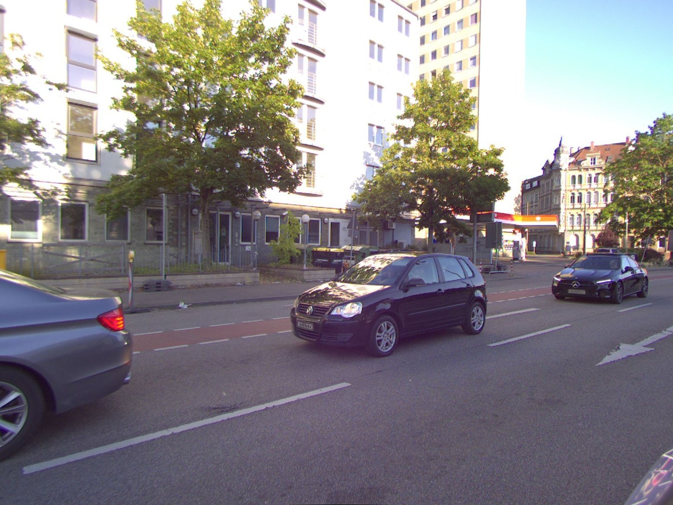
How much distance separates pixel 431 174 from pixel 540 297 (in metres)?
9.42

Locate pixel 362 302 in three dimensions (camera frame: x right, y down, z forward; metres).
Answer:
(0.36, 0.67, 5.79)

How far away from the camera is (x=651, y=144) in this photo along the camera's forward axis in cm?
4791

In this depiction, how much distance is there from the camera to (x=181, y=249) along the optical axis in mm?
20045

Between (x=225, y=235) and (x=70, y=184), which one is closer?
(x=70, y=184)

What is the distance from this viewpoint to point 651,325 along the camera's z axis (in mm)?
8128

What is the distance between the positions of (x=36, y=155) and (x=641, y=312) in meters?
20.5

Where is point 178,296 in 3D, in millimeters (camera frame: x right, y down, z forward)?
(-4633, 1240, 12332)

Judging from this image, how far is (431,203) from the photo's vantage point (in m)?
23.3

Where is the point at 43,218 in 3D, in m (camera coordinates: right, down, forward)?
(-11.41, -1.28, 16.39)

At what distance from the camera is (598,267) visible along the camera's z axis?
12897 millimetres

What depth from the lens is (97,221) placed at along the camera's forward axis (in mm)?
17637

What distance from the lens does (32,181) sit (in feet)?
52.8

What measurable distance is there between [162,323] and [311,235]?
17.3 meters

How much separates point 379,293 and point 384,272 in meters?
1.76

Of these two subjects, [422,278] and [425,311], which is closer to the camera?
[425,311]

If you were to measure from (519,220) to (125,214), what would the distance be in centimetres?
3605

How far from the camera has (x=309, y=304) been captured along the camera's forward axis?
619cm

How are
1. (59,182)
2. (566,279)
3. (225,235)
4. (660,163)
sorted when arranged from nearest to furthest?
(566,279)
(59,182)
(225,235)
(660,163)

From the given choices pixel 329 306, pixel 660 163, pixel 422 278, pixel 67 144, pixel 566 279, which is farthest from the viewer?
pixel 660 163

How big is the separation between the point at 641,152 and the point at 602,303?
49.0 m

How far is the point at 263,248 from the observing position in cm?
2311

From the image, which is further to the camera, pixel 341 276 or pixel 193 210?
pixel 193 210
